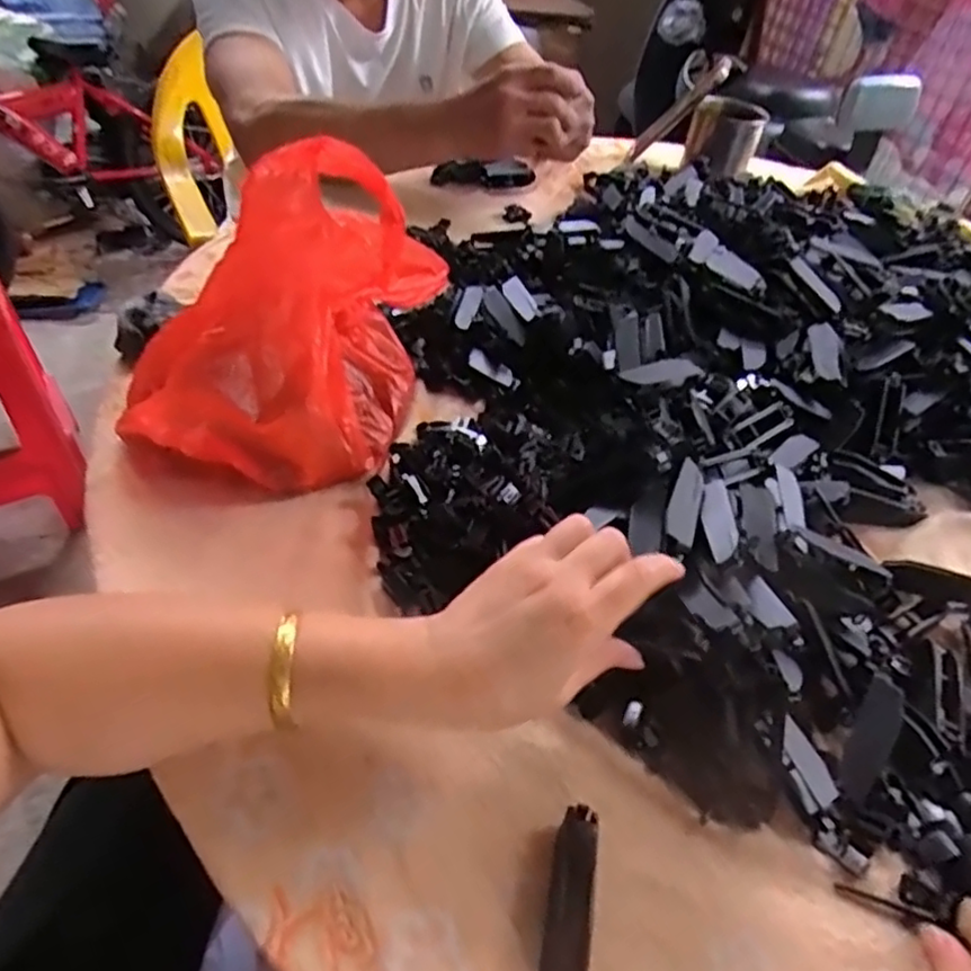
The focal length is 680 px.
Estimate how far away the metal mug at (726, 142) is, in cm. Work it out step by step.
Edge pixels: (741, 100), (712, 175)
Real span ≈ 10.6 cm
Span in the image = √((741 − 712)² + (175 − 100)²) = 80 px
Depth = focal length × real span / span in the image = 680 × 10.6 / 80 = 90.1 cm
